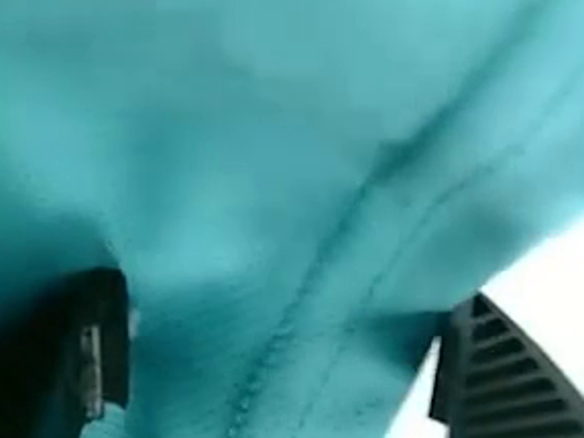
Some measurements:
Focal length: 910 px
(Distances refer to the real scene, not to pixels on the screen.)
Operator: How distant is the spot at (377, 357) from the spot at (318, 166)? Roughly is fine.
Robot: Around 3 centimeters.
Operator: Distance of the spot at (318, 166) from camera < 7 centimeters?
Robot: No.
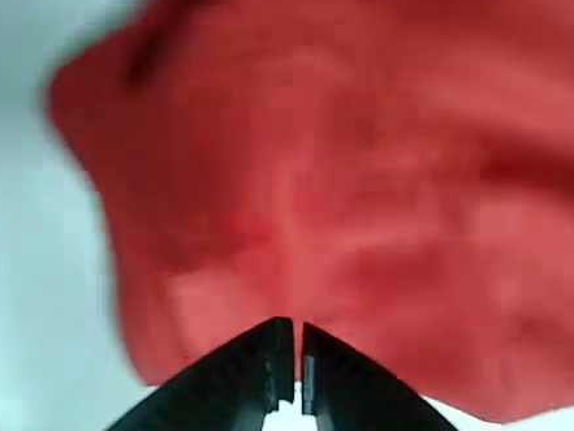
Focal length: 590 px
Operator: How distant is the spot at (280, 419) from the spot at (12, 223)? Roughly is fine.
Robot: Around 11 centimeters.
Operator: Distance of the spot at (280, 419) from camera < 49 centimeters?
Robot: Yes.
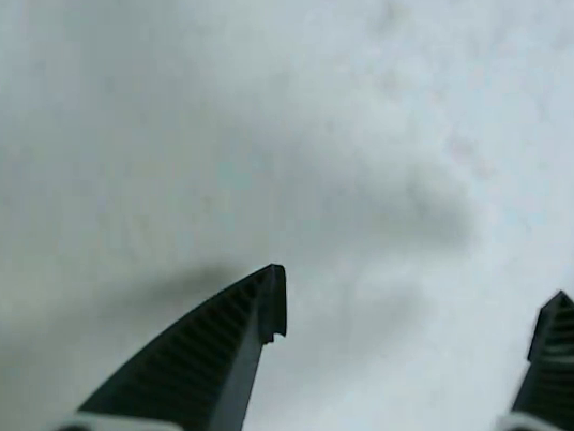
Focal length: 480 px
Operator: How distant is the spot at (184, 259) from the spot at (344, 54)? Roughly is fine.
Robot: Around 7 centimeters.
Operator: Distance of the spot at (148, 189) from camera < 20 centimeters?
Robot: Yes.
